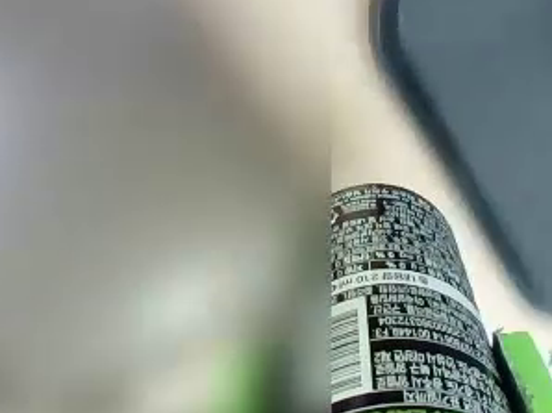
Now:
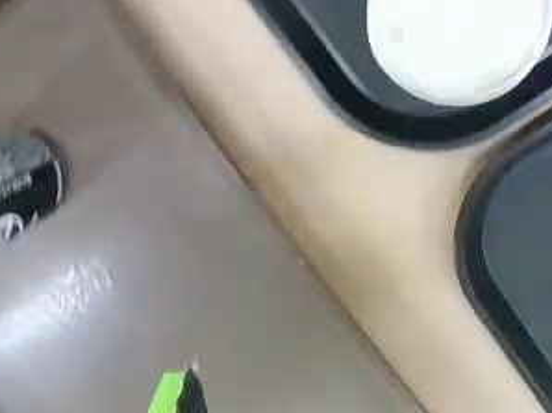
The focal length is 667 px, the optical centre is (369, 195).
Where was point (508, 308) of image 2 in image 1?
[423, 85]
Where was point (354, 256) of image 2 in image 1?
[253, 20]
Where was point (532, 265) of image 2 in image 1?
[452, 38]
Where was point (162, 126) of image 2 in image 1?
out of view
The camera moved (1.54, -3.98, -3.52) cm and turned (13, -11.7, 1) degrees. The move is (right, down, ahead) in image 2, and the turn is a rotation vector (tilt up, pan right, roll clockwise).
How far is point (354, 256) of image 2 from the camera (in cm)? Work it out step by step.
Same point in image 1: (253, 20)
Lens distortion: too large to triangulate
Depth ≈ 32.8 cm
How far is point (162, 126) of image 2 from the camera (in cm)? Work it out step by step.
Same point in image 1: out of view, so can't triangulate
Depth ≈ 31.4 cm
